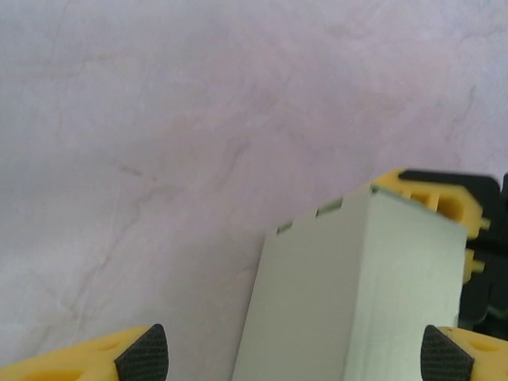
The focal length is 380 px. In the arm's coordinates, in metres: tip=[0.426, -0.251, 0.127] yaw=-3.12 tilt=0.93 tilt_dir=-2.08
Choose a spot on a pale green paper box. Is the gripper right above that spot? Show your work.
Pale green paper box: pixel (345, 329)
Where the gripper would land: (166, 335)
Error right in the picture ≈ 0.025 m
Error up in the picture ≈ 0.003 m
Picture right, in the arm's axes = (cos(yaw), sin(yaw)) = (cos(-3.12), sin(-3.12)) = (-1.000, -0.022)
Picture up, in the arm's axes = (-sin(yaw), cos(yaw)) = (0.022, -1.000)
Move = error right × picture right + error up × picture up = 0.025 × (-1.000, -0.022) + 0.003 × (0.022, -1.000) = (-0.025, -0.004) m
New position = tip + move = (0.426, -0.251) + (-0.025, -0.004) = (0.401, -0.255) m
Distance to move = √((-0.025)² + (-0.004)²) = 0.025 m
Lined up (within 0.02 m)? 0.025 ≥ 0.02, so no
